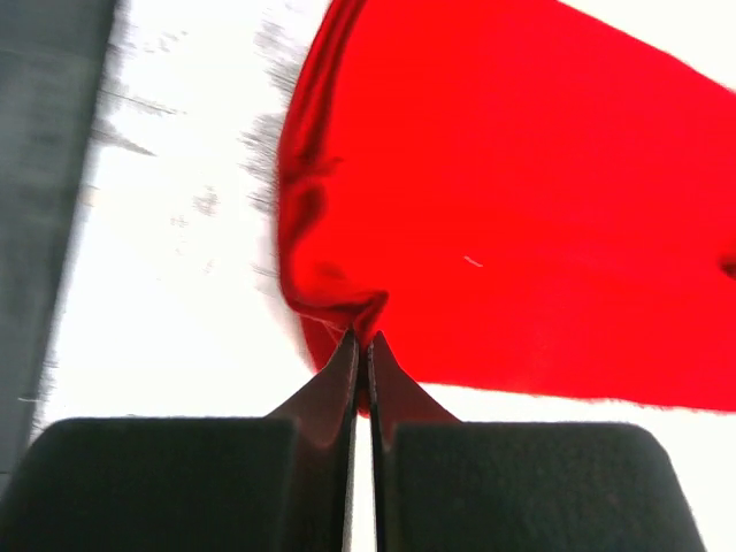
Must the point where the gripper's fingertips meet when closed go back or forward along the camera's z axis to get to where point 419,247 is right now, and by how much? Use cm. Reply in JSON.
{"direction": "forward", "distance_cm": 8.5}

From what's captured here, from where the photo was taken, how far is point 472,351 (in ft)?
0.856

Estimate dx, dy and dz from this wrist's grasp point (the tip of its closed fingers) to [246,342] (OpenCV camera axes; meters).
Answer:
(-0.060, 0.011, 0.077)

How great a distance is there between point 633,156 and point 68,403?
1.081 feet

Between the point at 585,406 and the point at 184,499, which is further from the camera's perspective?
the point at 585,406

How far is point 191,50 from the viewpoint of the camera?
7.49 inches

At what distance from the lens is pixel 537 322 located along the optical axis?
26.9 cm

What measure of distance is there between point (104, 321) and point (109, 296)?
0.012 meters

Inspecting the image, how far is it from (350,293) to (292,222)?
0.045 meters

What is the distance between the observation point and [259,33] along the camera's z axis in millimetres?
197

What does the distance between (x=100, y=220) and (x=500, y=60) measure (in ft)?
0.672

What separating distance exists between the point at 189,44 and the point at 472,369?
0.219 meters

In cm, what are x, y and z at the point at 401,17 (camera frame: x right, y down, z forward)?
(1.6, -12.3, 20.9)

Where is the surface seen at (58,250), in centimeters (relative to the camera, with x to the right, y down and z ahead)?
(-13.4, -1.3, 19.3)

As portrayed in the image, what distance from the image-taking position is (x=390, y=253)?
0.229m

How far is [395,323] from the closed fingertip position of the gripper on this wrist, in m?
0.093

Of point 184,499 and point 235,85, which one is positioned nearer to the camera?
point 184,499

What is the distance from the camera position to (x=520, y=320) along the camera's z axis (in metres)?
0.265

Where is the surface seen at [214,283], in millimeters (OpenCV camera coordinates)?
(-73, 1, 215)

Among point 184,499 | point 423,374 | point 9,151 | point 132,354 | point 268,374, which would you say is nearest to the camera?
point 184,499

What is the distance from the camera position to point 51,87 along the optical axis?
0.179 metres

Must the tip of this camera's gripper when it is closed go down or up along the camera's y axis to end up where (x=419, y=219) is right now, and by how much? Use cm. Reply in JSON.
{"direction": "up", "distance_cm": 5.1}

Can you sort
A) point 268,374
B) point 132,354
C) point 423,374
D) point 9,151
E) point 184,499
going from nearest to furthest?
1. point 184,499
2. point 9,151
3. point 132,354
4. point 268,374
5. point 423,374

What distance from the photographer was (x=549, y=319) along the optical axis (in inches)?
10.68

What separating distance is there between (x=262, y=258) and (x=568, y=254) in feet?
0.568

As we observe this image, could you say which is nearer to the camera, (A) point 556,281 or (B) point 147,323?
(B) point 147,323

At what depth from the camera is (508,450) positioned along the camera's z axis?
1.27 inches
